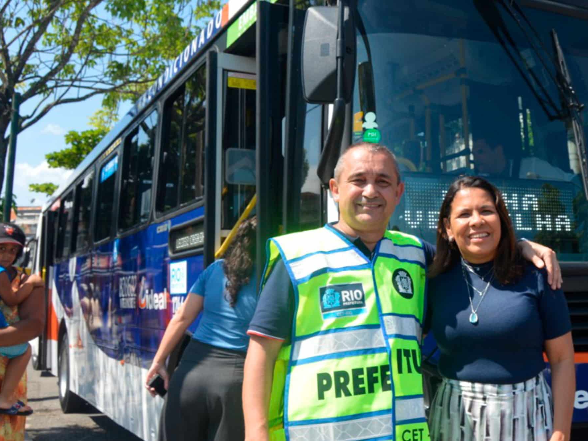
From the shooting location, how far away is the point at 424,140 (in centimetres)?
320

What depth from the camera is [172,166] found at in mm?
4791

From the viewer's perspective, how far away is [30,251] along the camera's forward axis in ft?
45.5

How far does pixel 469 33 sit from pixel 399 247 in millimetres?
1409

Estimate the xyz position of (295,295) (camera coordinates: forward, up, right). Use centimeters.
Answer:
(226, -24, 0)

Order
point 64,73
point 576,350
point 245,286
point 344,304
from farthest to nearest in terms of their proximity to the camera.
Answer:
point 64,73 > point 245,286 > point 576,350 > point 344,304

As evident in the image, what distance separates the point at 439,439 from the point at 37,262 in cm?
1052

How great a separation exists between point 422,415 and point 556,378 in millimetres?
485

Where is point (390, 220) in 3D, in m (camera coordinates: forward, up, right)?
(3.08, 0.00, 0.42)

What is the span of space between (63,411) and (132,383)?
4264mm

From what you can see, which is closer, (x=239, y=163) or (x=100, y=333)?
(x=239, y=163)

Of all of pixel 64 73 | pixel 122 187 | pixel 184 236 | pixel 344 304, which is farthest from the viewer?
pixel 64 73

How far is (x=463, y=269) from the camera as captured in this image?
8.44ft

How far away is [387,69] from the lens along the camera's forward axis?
10.7ft

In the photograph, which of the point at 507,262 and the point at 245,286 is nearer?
the point at 507,262

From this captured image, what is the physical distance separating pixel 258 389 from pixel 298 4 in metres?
2.01

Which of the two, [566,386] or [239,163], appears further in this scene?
[239,163]

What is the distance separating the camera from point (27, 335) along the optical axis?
4.87m

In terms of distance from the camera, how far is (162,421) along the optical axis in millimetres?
3834

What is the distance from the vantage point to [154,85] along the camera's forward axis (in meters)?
5.54

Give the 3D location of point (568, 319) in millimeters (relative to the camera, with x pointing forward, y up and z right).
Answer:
(2414, -335, 931)

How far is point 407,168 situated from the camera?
3177 millimetres

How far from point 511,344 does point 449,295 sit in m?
0.28
